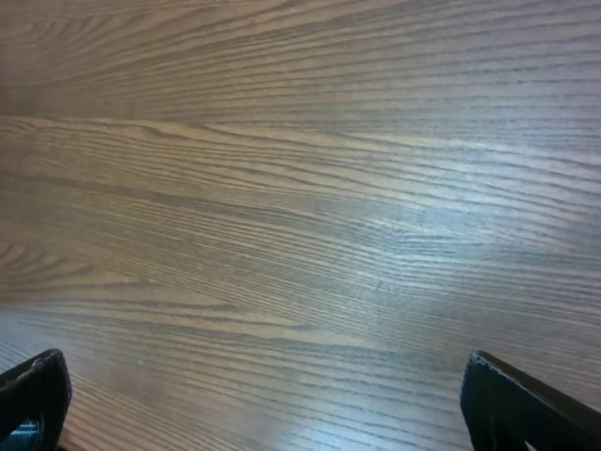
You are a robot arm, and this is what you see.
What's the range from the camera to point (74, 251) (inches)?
Approx. 17.3 inches
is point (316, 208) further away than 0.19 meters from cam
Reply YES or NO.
YES
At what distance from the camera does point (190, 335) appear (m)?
Approx. 0.379 meters
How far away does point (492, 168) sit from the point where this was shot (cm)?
Approx. 30.5 centimeters
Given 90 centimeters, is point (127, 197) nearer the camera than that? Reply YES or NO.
YES
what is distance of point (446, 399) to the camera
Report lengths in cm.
Approx. 30.4 centimeters
